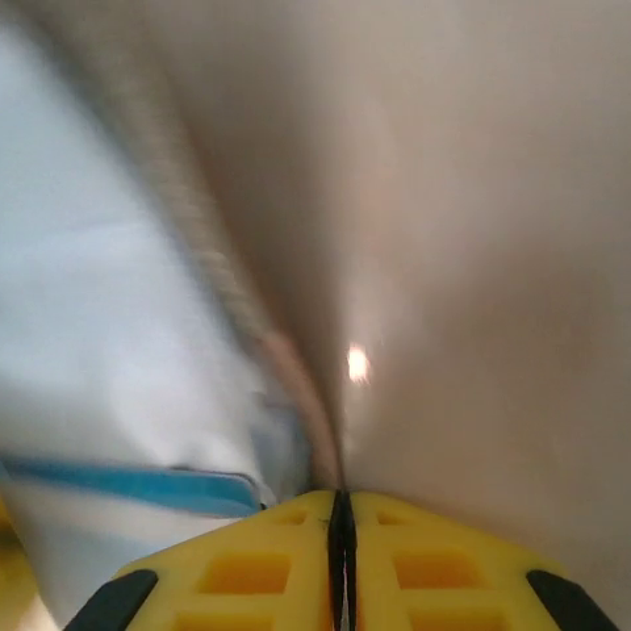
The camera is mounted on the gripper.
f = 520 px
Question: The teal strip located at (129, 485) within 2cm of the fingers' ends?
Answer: no

